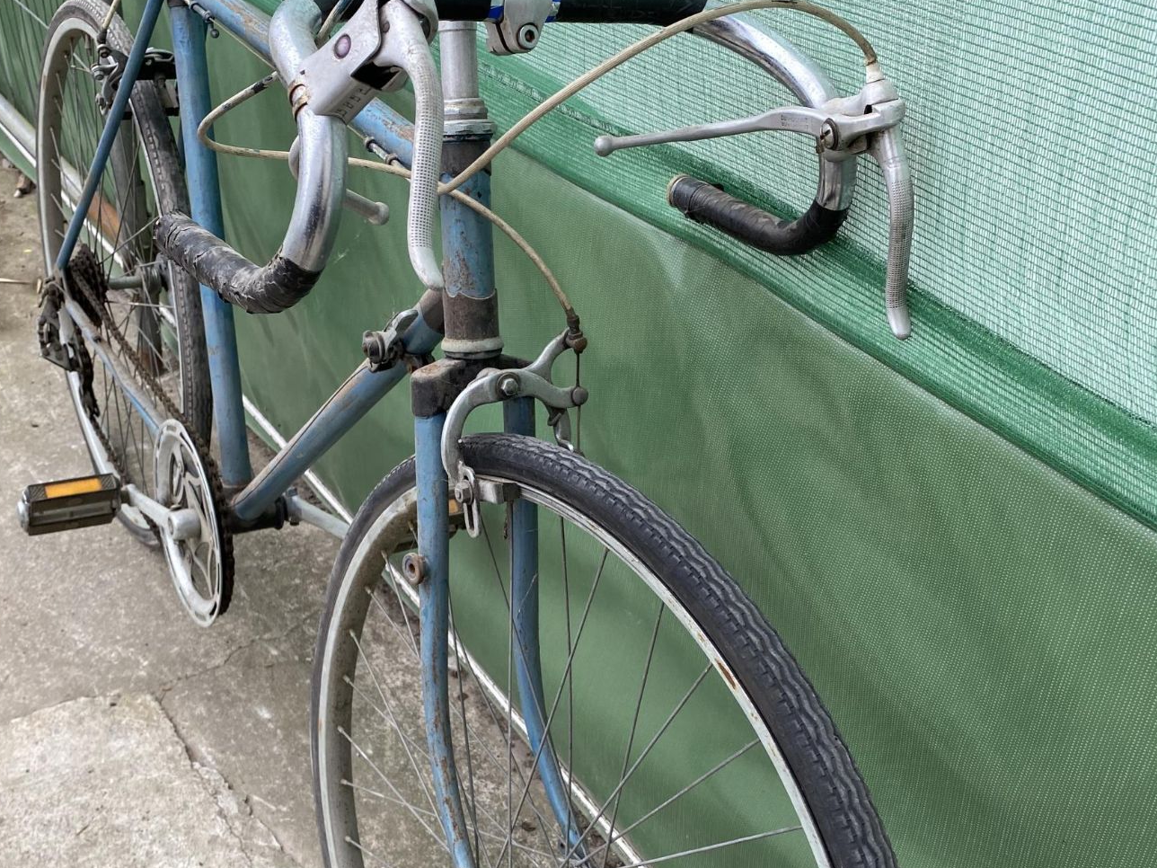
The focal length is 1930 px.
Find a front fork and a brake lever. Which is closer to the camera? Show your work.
Front fork: pixel (442, 642), depth ≈ 131.8 cm
Brake lever: pixel (834, 144), depth ≈ 108.7 cm
Compare the depths: 108.7 < 131.8
Answer: brake lever
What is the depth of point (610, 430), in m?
1.50
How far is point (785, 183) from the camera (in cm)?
123.6
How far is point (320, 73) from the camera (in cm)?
104.3
